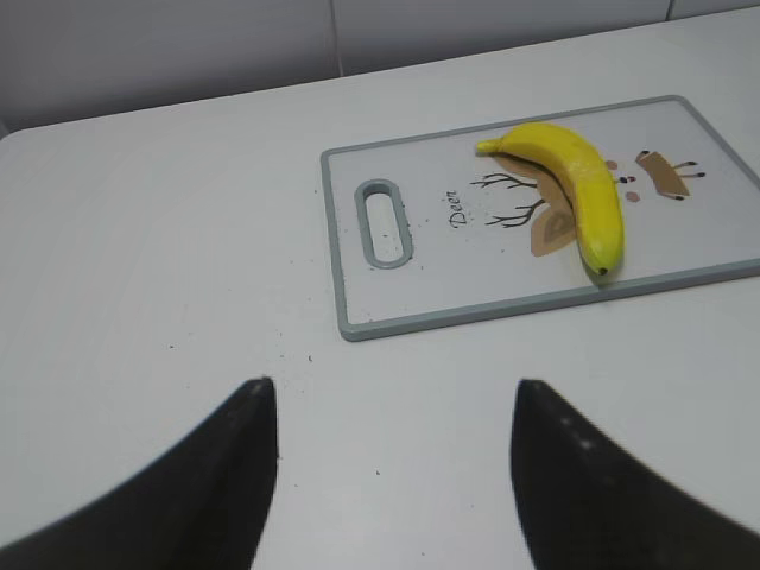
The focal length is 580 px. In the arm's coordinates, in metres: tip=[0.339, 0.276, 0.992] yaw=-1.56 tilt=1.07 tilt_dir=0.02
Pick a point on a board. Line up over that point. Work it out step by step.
Board: pixel (447, 236)
Going straight down, the gripper lands: below the image
Offset right in the image: about 0.044 m
Offset up in the image: about 0.281 m
Image right, in the arm's axes = (cos(yaw), sin(yaw)) = (cos(-1.56), sin(-1.56)) = (0.011, -1.000)
Image up, in the arm's axes = (-sin(yaw), cos(yaw)) = (1.000, 0.011)
Move = offset right * image right + offset up * image up = 0.044 * (0.011, -1.000) + 0.281 * (1.000, 0.011) = (0.281, -0.041) m
Target = tip + move = (0.339, 0.276) + (0.281, -0.041) = (0.620, 0.235) m
Length of the move = sqrt(0.281^2 + (-0.041)^2) = 0.284 m
Lined up to begin with (within 0.02 m)? 0.284 >= 0.02, so no
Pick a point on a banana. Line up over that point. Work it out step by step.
Banana: pixel (555, 147)
Going straight down, the gripper lands: below the image
Offset right in the image: about 0.138 m
Offset up in the image: about 0.351 m
Image right, in the arm's axes = (cos(yaw), sin(yaw)) = (cos(-1.56), sin(-1.56)) = (0.011, -1.000)
Image up, in the arm's axes = (-sin(yaw), cos(yaw)) = (1.000, 0.011)
Move = offset right * image right + offset up * image up = 0.138 * (0.011, -1.000) + 0.351 * (1.000, 0.011) = (0.353, -0.134) m
Target = tip + move = (0.339, 0.276) + (0.353, -0.134) = (0.692, 0.142) m
Length of the move = sqrt(0.353^2 + (-0.134)^2) = 0.378 m
Lined up to begin with (within 0.02 m)? 0.378 >= 0.02, so no
